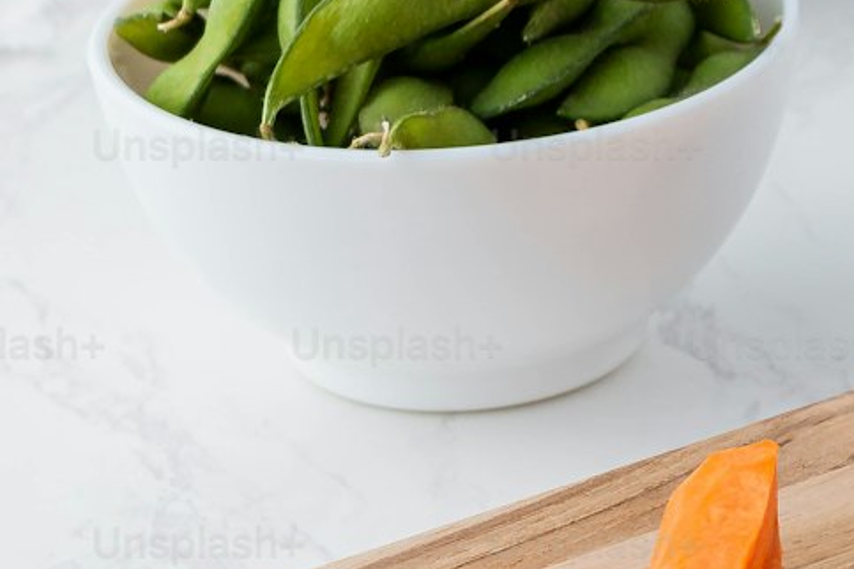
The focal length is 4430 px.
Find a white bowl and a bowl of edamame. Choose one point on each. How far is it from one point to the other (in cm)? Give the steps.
White bowl: at (460, 225), depth ≈ 77.8 cm
Bowl of edamame: at (449, 113), depth ≈ 77.8 cm
Gap in the image plane ≈ 2.0 cm
Depth gap = 77.8 − 77.8 = 0.0 cm
Straight-line distance = √(gap in the image plane² + depth gap²) = √(2.0² + 0.0²) = 2.0 cm
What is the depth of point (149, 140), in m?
0.78
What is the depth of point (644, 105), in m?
0.80
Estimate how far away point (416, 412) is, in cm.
83.0
